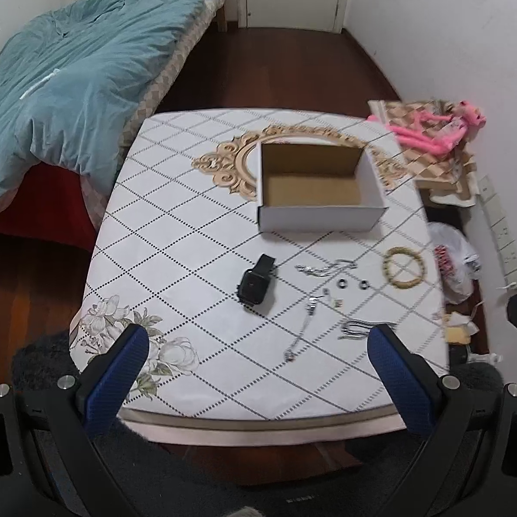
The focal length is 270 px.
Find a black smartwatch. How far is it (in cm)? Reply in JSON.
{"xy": [255, 281], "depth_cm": 31.9}
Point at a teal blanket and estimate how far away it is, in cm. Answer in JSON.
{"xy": [84, 63], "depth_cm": 39.5}
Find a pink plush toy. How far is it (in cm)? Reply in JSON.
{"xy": [467, 116], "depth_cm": 64.0}
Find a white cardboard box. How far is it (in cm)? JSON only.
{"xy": [310, 187], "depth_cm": 43.6}
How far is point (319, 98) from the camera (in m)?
1.270
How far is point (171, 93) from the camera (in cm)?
128.8
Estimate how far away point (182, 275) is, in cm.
37.3
